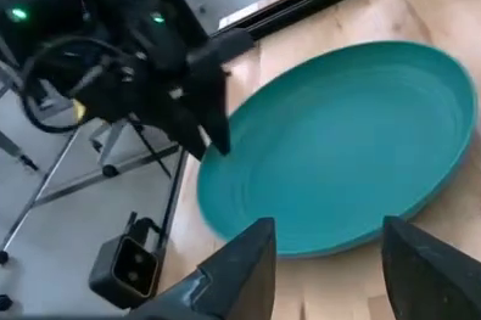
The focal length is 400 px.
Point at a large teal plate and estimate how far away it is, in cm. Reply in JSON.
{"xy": [352, 132], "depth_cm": 38.8}
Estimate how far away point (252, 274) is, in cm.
7.3
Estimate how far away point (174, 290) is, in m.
0.066
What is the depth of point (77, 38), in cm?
31.2
